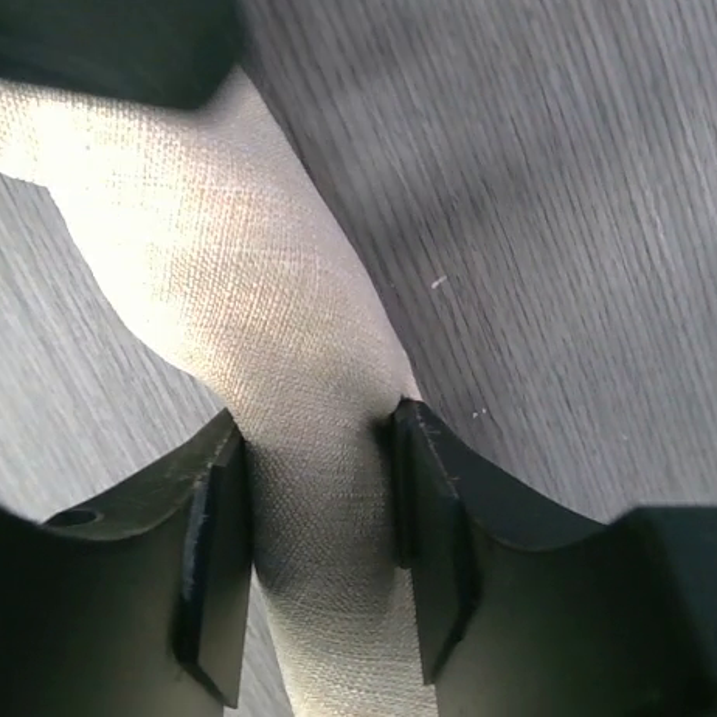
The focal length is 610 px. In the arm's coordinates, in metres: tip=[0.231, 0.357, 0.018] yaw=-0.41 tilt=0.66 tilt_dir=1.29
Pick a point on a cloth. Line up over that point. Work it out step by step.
Cloth: at (202, 227)
Spot straight below the gripper: (332, 417)
Gap right in the picture: about -0.019 m
Gap up in the picture: about 0.047 m
Picture right, in the arm's axes = (cos(yaw), sin(yaw)) = (cos(-0.41), sin(-0.41)) = (0.917, -0.399)
Picture up, in the arm's axes = (-sin(yaw), cos(yaw)) = (0.399, 0.917)
Move = gap right * picture right + gap up * picture up = -0.019 * (0.917, -0.399) + 0.047 * (0.399, 0.917) = (0.001, 0.051) m
Goal = tip + move = (0.231, 0.357) + (0.001, 0.051) = (0.232, 0.408) m
Length of the move = sqrt(0.001^2 + 0.051^2) = 0.051 m
Lined up already (within 0.02 m)? 0.051 >= 0.02, so no
